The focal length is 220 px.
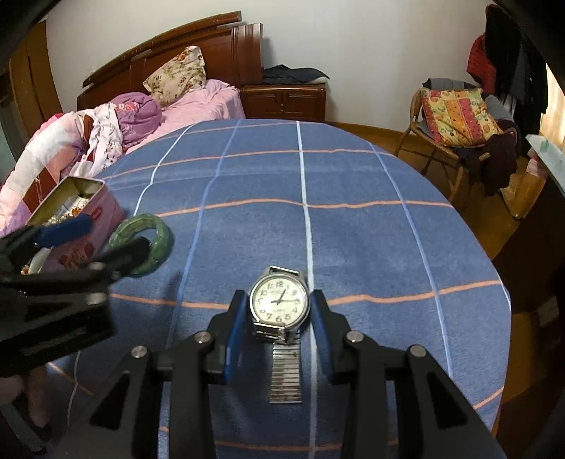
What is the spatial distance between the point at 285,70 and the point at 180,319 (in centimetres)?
164.0

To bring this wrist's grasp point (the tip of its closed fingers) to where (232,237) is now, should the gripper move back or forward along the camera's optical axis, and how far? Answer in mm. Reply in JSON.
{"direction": "forward", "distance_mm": 36}

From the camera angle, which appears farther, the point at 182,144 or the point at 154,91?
the point at 154,91

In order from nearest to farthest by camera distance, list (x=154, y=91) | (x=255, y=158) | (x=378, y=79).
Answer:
(x=255, y=158)
(x=154, y=91)
(x=378, y=79)

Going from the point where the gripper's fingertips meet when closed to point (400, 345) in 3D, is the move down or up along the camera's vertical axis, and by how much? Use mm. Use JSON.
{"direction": "down", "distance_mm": 26}

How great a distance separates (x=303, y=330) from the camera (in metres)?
0.12

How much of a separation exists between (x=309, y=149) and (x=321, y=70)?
5.114 ft

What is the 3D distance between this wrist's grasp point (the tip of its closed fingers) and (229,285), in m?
0.04

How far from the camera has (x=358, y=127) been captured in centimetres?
153.8

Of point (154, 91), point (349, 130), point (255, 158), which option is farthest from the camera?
point (349, 130)

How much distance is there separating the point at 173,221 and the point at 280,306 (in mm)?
132

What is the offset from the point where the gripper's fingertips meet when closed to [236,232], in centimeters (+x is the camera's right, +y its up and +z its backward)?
(-3.2, 4.3, -3.9)

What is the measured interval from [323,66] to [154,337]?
1792 mm

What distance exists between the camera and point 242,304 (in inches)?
4.05

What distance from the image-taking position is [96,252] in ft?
0.57

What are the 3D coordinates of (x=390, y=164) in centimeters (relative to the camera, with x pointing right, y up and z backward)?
(13.0, 8.7, -20.9)

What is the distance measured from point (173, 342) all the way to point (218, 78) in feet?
5.18

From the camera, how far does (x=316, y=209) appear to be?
0.581 feet

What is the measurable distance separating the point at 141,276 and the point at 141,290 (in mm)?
14

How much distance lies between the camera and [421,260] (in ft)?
0.44

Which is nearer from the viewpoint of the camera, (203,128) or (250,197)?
(250,197)

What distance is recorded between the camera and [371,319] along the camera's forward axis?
115 mm

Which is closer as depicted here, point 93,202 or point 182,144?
point 93,202

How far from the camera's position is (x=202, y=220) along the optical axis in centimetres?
18.0

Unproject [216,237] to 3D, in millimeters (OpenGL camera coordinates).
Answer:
(-47, 3, -168)

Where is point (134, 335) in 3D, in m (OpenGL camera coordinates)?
(-0.101, -0.067, -0.120)

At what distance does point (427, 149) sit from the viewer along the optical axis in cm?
123.3
